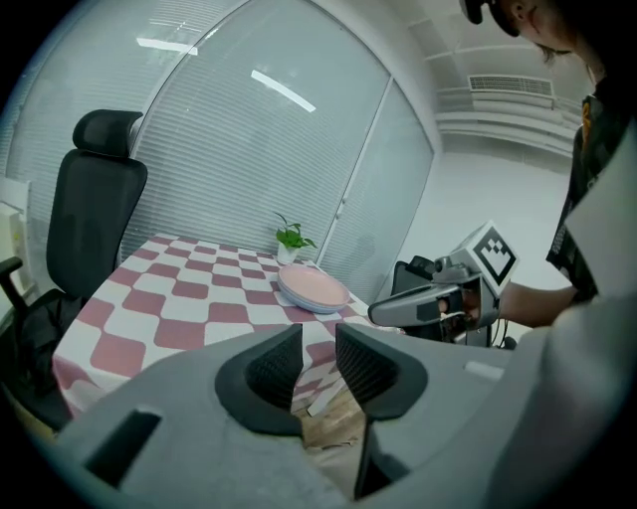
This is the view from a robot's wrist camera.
Question: Of the two, pixel x=403, y=173 and pixel x=326, y=219, which is closest to the camera? Return JSON.
Answer: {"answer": "pixel x=326, y=219"}

Question: How far from pixel x=239, y=277 is pixel x=446, y=159, in centimetres? Return JSON.
Answer: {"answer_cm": 246.1}

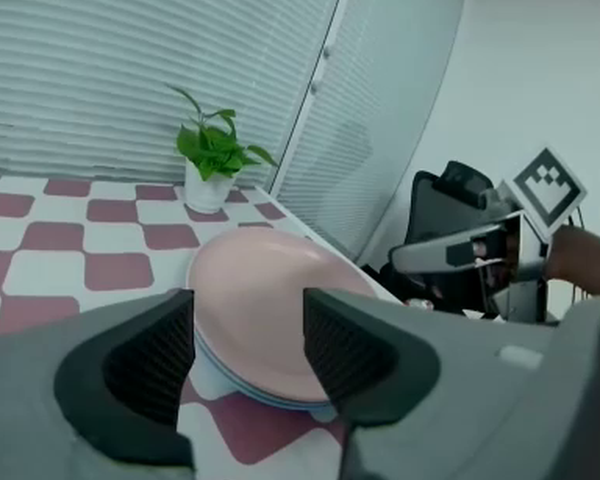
Question: Of the two, pixel x=174, y=147 and pixel x=180, y=30, which is closest to the camera? Return JSON.
Answer: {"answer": "pixel x=180, y=30"}

Question: How far from pixel x=174, y=147 is pixel x=189, y=307, in centimetres? Return JSON.
Answer: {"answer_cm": 48.7}

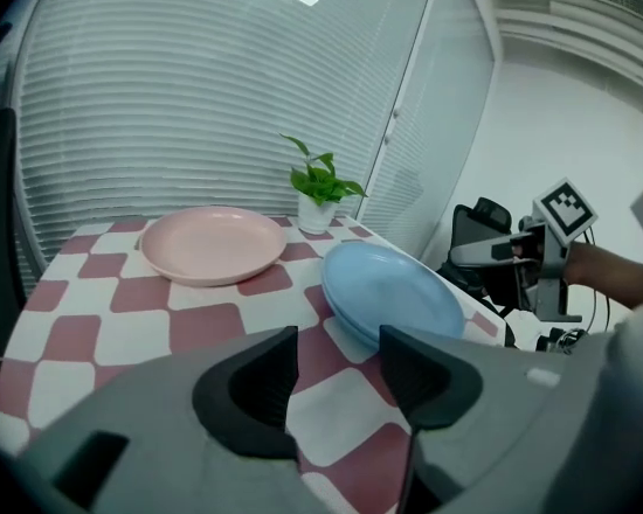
Question: Of the two, pixel x=201, y=250 and pixel x=409, y=214, which is closest to the camera? Return JSON.
Answer: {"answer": "pixel x=201, y=250"}

Question: How far from pixel x=409, y=214 is pixel x=495, y=254, in centimetres? Return JSON.
Answer: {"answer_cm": 95.5}

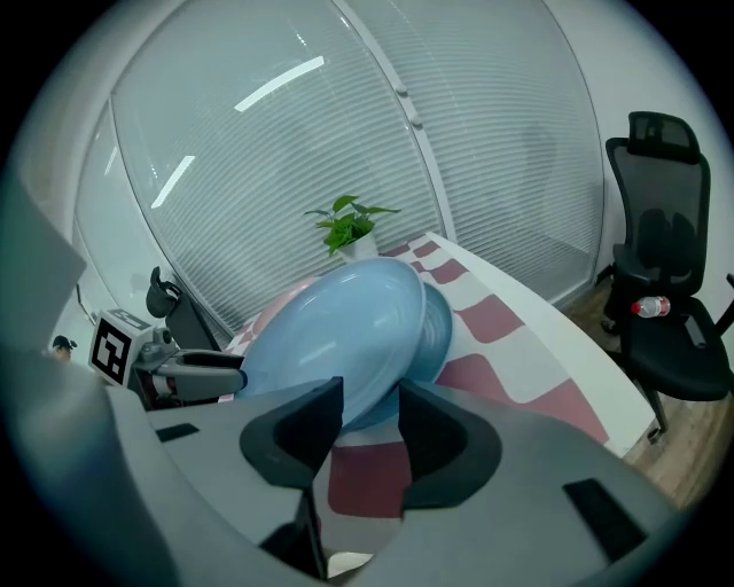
Question: Of the two, pixel x=359, y=253 and pixel x=393, y=427, which is closest to the camera? Return JSON.
Answer: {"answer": "pixel x=393, y=427"}

Question: How far from pixel x=504, y=296 is pixel x=497, y=396, in centimetres? Return JSON.
Answer: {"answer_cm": 14.0}

